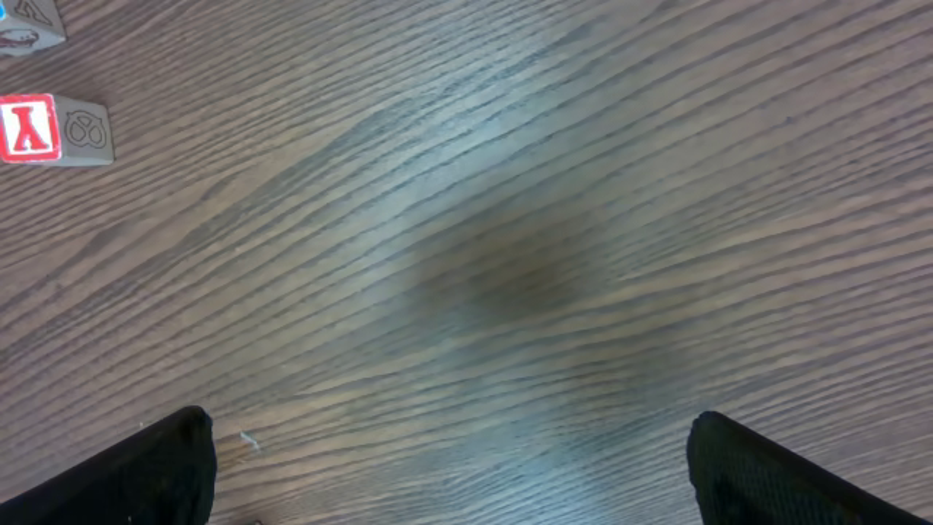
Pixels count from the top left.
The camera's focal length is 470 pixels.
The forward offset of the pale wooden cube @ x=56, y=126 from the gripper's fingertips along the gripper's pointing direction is 14.8 centimeters.
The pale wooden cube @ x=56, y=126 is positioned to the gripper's left.
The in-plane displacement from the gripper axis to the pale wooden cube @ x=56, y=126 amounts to 18.7 centimeters left and 3.8 centimeters up.
